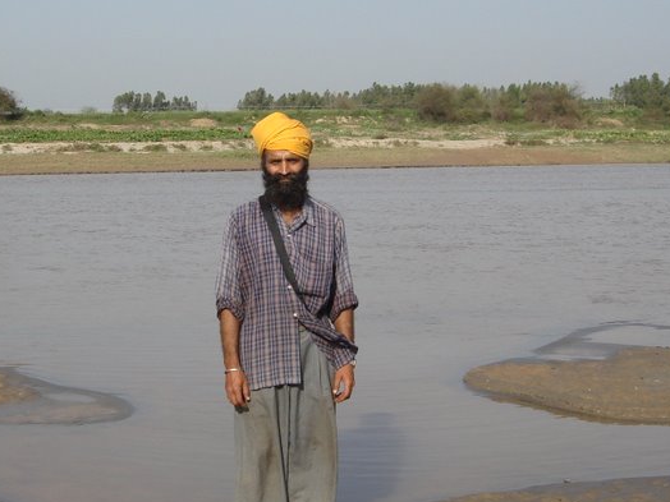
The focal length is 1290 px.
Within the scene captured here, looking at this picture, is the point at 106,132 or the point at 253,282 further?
the point at 106,132

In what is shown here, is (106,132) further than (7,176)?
Yes

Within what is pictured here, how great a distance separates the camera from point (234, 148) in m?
49.6

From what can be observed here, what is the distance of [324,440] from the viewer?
510 centimetres

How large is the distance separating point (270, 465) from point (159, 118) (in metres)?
72.8

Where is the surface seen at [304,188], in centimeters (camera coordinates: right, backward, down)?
(-12, -501, -24)

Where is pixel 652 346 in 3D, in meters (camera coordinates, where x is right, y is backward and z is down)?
(2.43, -10.15, 0.73)

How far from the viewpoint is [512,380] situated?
8.95 meters

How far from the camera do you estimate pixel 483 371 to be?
9280mm

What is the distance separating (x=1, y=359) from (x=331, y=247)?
5.42 meters

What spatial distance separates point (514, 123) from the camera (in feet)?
245

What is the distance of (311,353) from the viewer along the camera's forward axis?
16.6ft

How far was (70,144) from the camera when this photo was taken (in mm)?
50659

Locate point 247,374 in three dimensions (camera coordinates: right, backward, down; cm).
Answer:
(-34, -502, 48)

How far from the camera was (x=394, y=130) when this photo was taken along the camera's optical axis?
60.1 meters

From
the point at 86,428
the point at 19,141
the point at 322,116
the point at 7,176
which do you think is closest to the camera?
the point at 86,428

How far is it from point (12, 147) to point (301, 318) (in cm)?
4606

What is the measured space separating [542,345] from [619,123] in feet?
221

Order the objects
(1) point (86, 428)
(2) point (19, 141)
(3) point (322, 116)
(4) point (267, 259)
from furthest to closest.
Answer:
(3) point (322, 116) > (2) point (19, 141) > (1) point (86, 428) > (4) point (267, 259)

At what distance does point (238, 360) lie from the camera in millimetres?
4997

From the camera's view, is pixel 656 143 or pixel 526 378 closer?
pixel 526 378

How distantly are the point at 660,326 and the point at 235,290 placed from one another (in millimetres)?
7085

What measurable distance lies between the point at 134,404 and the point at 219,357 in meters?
1.61
